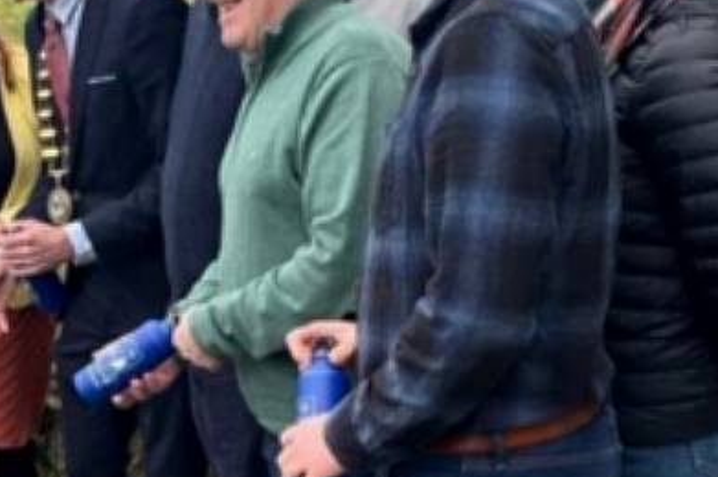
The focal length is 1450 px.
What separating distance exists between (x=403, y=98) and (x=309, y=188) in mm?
320

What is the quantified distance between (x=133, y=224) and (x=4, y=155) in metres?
0.48

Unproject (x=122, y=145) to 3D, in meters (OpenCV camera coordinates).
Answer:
(-0.56, -0.22, 3.39)

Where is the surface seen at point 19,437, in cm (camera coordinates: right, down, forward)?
(-88, 52, 371)

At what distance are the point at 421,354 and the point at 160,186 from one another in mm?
1483

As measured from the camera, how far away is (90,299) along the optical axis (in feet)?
11.3

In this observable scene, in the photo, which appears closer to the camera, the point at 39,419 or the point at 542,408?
the point at 542,408

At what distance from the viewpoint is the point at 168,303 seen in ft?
11.3

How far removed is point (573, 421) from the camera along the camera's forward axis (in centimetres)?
210

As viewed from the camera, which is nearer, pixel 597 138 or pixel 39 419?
pixel 597 138

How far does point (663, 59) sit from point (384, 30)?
1.78 feet

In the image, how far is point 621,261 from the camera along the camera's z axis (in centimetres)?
235

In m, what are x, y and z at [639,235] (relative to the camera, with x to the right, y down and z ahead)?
(0.44, -0.01, 2.33)

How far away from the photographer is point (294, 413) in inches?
105

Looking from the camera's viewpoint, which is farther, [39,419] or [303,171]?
[39,419]

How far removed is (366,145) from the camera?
2514mm

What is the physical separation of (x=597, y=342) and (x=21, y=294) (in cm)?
191

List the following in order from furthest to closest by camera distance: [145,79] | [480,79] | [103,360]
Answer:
[145,79], [103,360], [480,79]

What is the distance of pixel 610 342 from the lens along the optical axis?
237cm

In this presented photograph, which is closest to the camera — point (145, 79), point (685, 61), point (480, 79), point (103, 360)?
point (480, 79)

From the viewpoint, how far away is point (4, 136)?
11.8 feet

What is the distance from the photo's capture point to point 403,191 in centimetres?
202

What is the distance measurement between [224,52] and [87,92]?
1.62 feet
